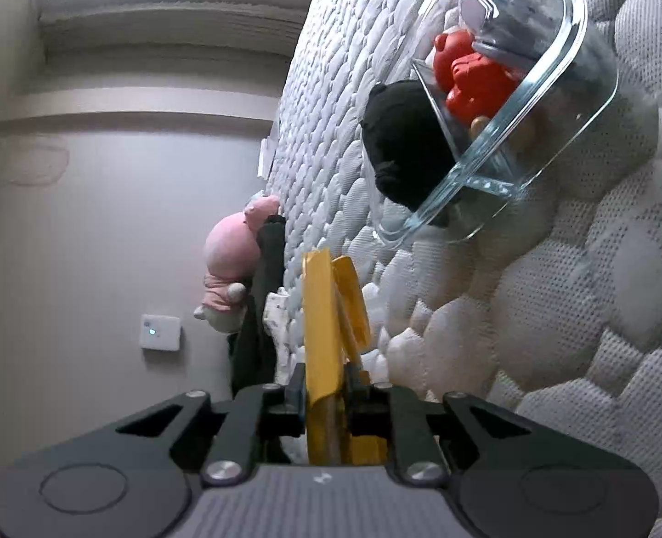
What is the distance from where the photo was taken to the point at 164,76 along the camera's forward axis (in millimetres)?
1561

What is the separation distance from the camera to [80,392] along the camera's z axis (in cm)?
96.4

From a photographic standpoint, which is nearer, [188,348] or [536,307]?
[536,307]

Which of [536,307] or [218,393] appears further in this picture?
[218,393]

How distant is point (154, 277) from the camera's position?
1.219 meters

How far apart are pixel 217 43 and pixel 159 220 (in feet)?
4.198

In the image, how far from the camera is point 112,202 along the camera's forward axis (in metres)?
1.273

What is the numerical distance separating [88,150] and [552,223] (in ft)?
6.068

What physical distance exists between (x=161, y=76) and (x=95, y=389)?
1.658 meters

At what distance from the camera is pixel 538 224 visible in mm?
152

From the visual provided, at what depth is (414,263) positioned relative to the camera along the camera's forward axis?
27.0 centimetres

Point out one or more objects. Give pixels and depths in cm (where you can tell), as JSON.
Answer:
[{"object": "clear glass container", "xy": [506, 118]}, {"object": "red toy", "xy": [469, 82], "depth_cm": 14.4}, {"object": "pink plush pig", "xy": [230, 252], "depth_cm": 101.5}]

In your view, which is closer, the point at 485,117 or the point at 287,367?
the point at 485,117

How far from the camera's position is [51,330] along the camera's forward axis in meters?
1.003

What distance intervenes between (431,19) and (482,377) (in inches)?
12.22

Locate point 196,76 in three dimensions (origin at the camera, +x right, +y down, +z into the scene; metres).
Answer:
(-0.753, -1.111, 1.625)

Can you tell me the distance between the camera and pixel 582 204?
12.5 cm

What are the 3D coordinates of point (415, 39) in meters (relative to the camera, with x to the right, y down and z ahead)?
(0.086, -0.235, 0.284)
